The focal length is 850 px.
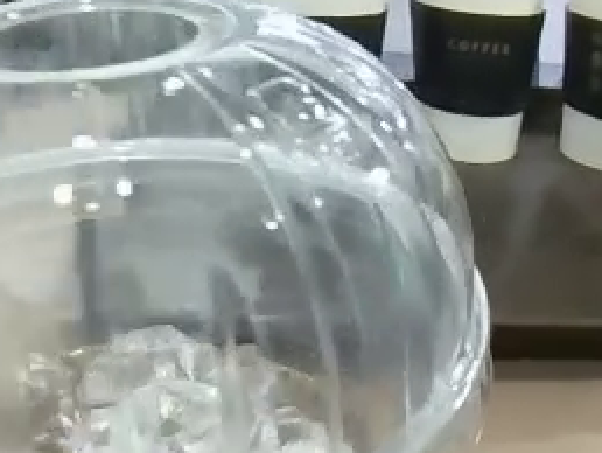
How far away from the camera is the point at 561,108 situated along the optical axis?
0.55m

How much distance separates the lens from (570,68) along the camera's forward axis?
0.49 meters

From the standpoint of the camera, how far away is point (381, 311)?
9.2 centimetres

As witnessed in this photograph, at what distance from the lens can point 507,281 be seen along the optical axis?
38.5 centimetres

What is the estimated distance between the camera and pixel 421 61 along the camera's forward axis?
1.600 ft

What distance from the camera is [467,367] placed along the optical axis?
0.291ft

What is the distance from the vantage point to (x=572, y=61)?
488 millimetres
